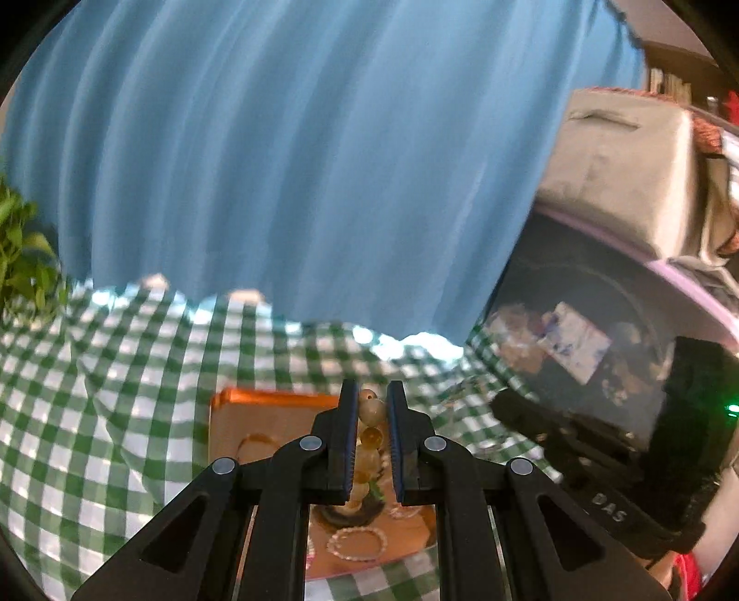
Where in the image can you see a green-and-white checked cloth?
(93, 379)

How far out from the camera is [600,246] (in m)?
0.420

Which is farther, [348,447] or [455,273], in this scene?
[455,273]

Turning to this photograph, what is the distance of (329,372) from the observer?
0.470m

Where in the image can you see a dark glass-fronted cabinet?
(591, 324)

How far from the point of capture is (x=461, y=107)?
385mm

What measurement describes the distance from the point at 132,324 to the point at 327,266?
366 millimetres

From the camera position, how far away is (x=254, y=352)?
1.428 ft

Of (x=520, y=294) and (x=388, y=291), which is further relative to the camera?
(x=520, y=294)

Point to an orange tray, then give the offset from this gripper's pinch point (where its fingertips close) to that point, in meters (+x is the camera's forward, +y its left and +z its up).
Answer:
[259,399], offset (0.228, 0.153, -0.084)

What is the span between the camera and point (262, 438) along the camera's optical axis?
312 millimetres

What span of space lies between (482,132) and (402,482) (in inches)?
21.75

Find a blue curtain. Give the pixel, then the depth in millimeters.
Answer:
(300,139), 409 millimeters

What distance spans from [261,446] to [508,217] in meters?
0.606

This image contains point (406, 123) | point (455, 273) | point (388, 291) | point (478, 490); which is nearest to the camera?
point (478, 490)

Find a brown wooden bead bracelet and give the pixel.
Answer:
[371,412]

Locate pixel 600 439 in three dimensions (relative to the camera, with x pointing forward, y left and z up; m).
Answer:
(0.122, -0.145, -0.080)

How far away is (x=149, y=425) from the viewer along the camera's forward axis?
9.54 inches

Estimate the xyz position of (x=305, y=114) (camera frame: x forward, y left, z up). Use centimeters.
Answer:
(38.7, 10.9, 33.5)

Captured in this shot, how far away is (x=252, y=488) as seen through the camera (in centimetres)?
6.2

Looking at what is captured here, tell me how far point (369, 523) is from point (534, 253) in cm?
64.1

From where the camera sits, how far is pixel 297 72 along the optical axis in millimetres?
337
